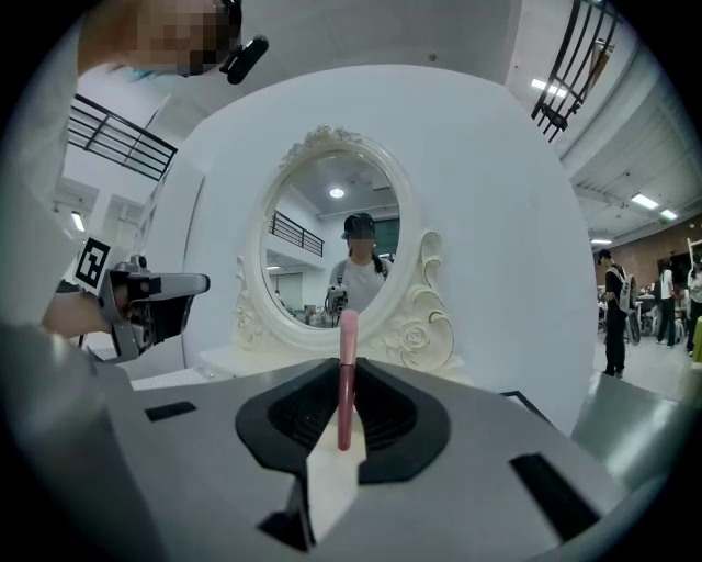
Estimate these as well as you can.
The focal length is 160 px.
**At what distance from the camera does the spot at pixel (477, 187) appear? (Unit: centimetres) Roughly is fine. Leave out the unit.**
33

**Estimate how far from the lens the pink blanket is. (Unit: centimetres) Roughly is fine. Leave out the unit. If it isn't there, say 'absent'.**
absent

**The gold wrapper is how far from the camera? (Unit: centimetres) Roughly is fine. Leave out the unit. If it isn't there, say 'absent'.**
absent

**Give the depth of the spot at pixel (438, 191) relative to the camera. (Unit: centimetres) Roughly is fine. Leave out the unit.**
35

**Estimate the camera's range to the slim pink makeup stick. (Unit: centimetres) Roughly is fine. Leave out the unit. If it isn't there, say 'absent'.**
10

